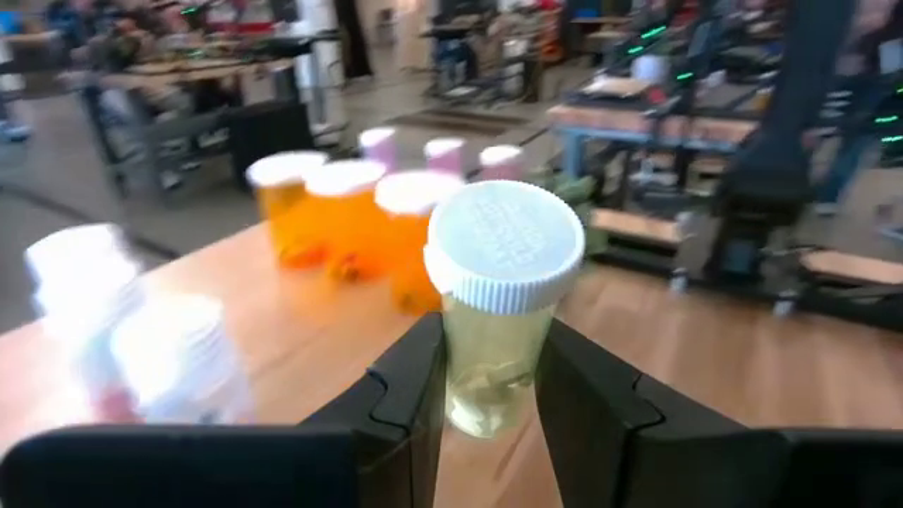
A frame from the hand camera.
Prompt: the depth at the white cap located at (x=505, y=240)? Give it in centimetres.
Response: about 7.2 centimetres

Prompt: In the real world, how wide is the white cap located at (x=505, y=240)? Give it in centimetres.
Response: about 2.4 centimetres

